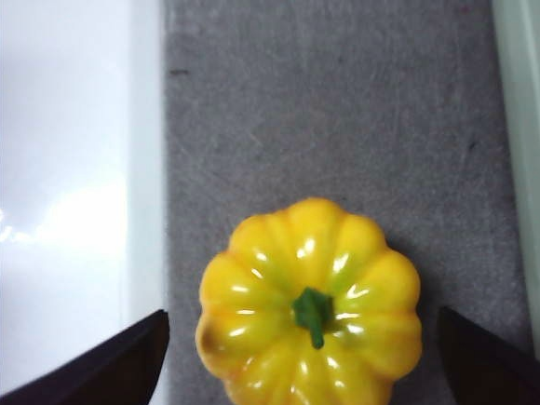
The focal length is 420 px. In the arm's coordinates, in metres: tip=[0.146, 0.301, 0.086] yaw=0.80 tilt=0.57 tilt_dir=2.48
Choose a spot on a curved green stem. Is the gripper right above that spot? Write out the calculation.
Curved green stem: pixel (312, 307)
Going straight down, the gripper lands at: (307, 322)
Error right in the image ≈ 0.001 m
Error up in the image ≈ 0.004 m
Image right, in the arm's axes = (cos(yaw), sin(yaw)) = (cos(0.80), sin(0.80)) = (0.697, 0.717)
Image up, in the arm's axes = (-sin(yaw), cos(yaw)) = (-0.717, 0.697)
Move = error right × image right + error up × image up = 0.001 × (0.697, 0.717) + 0.004 × (-0.717, 0.697) = (-0.002, 0.004) m
Goal = tip + move = (0.146, 0.301) + (-0.002, 0.004) = (0.144, 0.305) m
Distance to move = √((-0.002)² + 0.004²) = 0.004 m
Lined up (within 0.02 m)? 0.004 < 0.02, so yes
